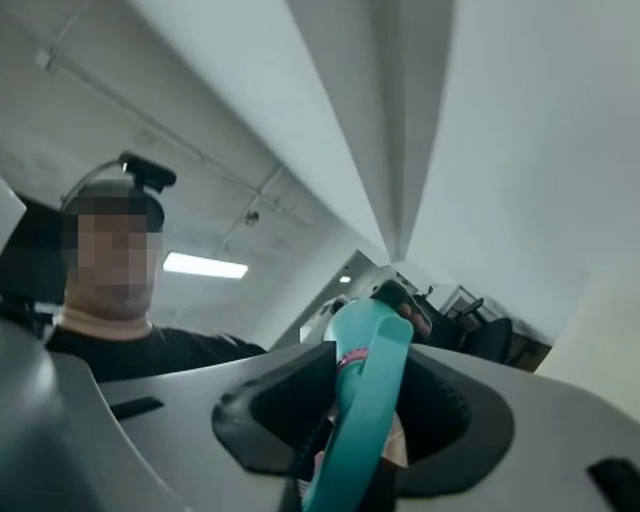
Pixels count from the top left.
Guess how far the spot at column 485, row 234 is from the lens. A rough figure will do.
60cm
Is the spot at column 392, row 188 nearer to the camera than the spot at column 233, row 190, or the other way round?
the spot at column 392, row 188
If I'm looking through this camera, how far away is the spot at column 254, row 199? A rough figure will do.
257cm
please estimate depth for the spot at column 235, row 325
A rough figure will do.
424cm
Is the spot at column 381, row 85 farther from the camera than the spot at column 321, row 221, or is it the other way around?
the spot at column 321, row 221
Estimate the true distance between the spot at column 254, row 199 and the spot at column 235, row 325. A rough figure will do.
289cm
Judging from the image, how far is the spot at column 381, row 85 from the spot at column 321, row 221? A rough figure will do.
341cm
